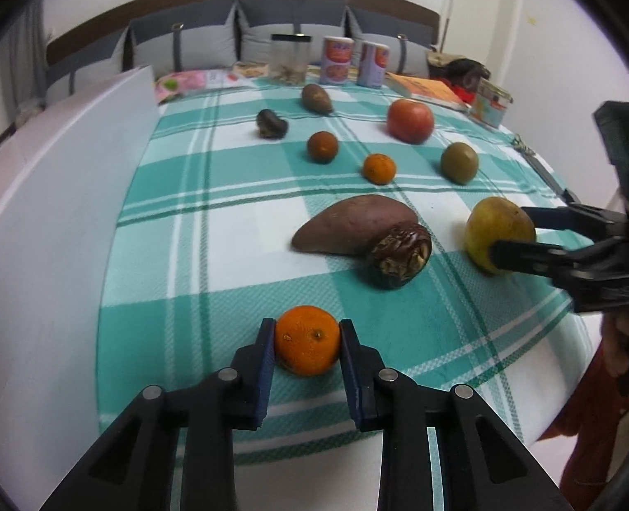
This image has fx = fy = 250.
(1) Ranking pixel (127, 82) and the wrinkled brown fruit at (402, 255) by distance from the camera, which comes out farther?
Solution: pixel (127, 82)
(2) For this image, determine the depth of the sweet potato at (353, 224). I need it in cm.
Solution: 15.2 cm
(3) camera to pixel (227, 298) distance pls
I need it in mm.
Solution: 142 mm
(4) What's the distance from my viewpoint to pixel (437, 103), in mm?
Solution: 503 mm
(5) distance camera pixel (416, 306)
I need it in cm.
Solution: 15.1 cm
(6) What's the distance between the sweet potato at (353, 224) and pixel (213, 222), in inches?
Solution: 4.1 in
